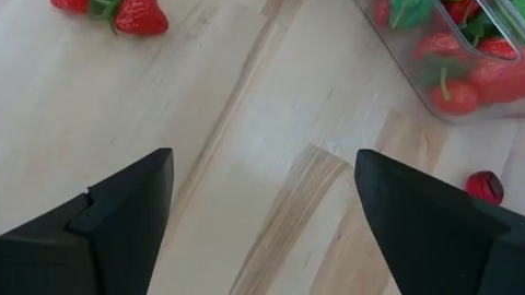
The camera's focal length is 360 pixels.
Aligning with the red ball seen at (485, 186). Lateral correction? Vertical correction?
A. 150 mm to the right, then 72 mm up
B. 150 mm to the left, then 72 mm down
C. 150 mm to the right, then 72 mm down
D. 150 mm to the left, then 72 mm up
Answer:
C.
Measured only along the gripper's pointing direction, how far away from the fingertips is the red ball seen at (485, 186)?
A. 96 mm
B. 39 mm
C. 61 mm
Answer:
A.
